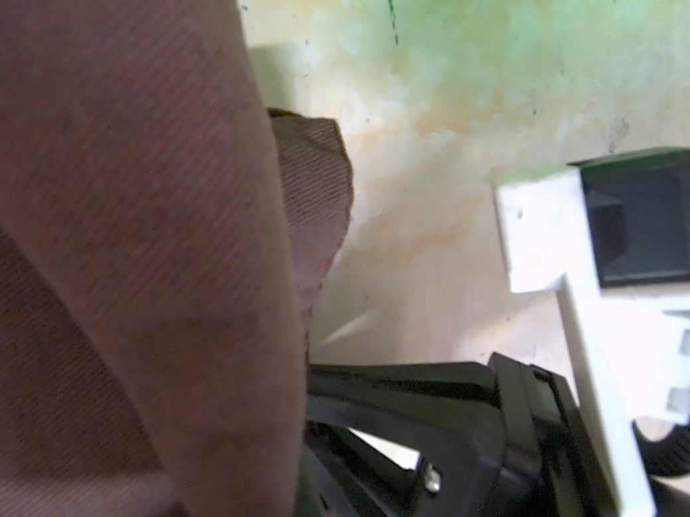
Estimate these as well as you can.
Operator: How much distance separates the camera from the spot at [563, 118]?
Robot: 26.3 cm
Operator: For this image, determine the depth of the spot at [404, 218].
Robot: 21.5 cm
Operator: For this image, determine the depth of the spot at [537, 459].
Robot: 13.6 cm
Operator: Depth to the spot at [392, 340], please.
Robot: 22.4 cm
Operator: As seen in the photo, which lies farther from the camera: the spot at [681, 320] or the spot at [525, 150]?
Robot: the spot at [525, 150]
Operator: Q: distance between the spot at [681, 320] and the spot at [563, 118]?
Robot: 16.2 cm
